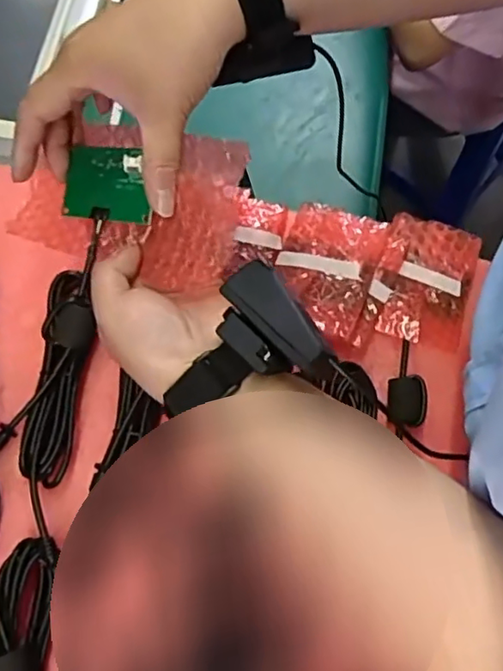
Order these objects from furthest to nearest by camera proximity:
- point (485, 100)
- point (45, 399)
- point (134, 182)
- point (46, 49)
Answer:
1. point (485, 100)
2. point (46, 49)
3. point (45, 399)
4. point (134, 182)

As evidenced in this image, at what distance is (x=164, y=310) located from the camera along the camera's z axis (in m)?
0.325

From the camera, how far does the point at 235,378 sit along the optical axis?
307 millimetres

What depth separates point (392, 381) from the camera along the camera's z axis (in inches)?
15.58

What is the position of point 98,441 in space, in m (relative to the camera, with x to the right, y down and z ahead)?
(-0.106, 0.073, 0.404)

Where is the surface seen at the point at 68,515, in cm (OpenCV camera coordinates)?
(-12.0, 11.9, 38.4)

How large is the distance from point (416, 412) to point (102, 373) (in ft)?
0.729

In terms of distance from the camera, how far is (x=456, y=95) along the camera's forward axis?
0.889m

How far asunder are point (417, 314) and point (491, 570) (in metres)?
0.209

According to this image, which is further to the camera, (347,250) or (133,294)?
(347,250)

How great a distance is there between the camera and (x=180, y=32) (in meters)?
0.295

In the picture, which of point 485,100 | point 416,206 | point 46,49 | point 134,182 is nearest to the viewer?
point 134,182

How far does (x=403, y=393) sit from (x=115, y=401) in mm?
200

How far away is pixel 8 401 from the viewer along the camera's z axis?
0.410m

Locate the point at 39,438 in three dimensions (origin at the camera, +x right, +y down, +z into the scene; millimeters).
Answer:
(-139, 68, 386)

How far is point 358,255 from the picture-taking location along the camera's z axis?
1.370ft

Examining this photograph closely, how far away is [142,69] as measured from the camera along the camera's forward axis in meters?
0.302

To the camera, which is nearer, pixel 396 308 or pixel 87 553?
pixel 87 553

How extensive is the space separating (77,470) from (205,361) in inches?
5.79

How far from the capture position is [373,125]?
68.9cm

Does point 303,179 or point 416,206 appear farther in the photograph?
point 416,206

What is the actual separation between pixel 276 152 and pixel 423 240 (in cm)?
30.4

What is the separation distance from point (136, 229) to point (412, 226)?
21.1 centimetres
